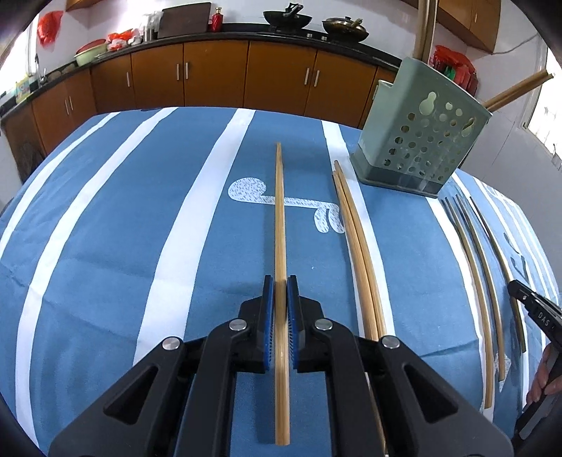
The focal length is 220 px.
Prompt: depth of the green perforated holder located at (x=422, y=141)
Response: 17.3 cm.

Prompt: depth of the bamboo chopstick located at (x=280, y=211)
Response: 16.8 cm.

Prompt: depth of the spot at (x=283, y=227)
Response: 16.0 cm.

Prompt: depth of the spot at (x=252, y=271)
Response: 13.7 cm.

